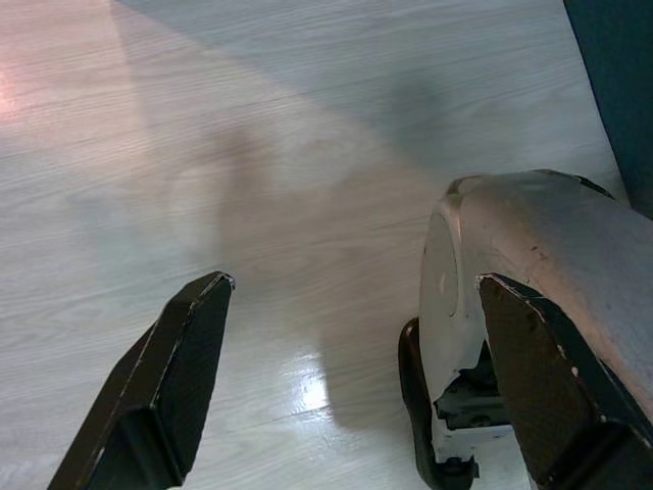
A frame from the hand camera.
Input: How far does the camera sit from the spot at column 576, row 443 (metres)?
Output: 0.069
Input: Compute the depth of the spot at column 520, row 102 in camera coordinates. Measure in metres.
Output: 0.553
Input: Checking: how far is the spot at column 38, row 48 from my camera right now (metres)?
Output: 0.534
Input: what is distance of the spot at column 277, row 315 to the camera
Measure in metres.
Output: 0.483
